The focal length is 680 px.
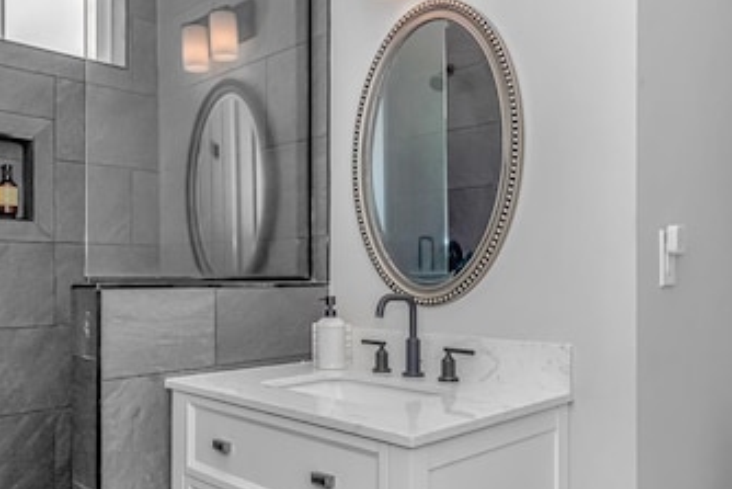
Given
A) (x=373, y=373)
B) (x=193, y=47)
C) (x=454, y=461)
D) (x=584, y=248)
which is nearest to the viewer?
(x=454, y=461)

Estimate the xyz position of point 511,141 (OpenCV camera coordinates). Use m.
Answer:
(0.35, -0.25, 1.70)

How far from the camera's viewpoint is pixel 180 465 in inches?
66.2

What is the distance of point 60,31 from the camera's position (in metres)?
2.60

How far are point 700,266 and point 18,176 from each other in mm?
2267

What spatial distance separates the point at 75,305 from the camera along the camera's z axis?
1698 millimetres

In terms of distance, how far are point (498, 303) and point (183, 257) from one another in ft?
3.30

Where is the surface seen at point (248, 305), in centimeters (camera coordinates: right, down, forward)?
(-34, 18, 194)

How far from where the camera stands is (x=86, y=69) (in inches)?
91.0

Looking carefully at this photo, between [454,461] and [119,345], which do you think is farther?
[119,345]

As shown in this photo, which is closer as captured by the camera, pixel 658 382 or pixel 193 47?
pixel 658 382

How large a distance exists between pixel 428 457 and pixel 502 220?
27.1 inches

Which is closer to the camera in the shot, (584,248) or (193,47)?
(584,248)

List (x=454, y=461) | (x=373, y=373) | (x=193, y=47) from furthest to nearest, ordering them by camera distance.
(x=193, y=47)
(x=373, y=373)
(x=454, y=461)

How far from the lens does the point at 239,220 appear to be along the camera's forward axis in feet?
7.32

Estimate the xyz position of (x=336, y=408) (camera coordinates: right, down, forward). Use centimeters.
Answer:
(-6, 34, 140)

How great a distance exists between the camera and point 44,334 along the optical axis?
247cm

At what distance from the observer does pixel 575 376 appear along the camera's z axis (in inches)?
62.3

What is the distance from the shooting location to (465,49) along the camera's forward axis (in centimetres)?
182

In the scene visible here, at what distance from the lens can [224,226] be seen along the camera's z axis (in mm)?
2218

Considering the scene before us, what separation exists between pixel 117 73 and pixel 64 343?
1040mm

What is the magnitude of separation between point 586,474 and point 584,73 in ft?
2.97

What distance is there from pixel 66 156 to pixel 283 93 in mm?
919
